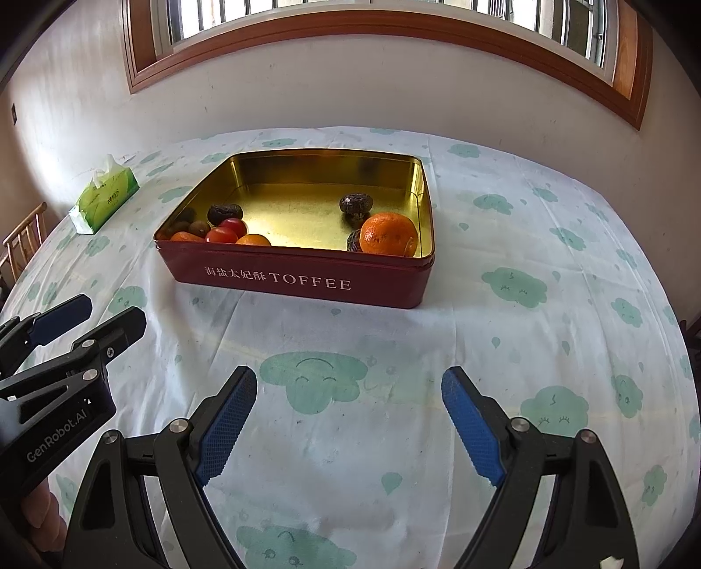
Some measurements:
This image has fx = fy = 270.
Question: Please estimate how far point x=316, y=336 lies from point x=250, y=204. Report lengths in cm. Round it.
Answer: 20

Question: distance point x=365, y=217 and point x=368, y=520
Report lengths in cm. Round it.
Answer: 27

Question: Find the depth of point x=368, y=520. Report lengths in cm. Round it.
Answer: 11

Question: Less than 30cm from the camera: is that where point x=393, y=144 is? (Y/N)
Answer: N

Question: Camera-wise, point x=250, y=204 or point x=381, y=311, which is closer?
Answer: point x=381, y=311

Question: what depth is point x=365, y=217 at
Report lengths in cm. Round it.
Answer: 28

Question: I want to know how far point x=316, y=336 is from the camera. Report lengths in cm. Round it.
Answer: 19

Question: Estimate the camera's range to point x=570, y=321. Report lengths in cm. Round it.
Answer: 19

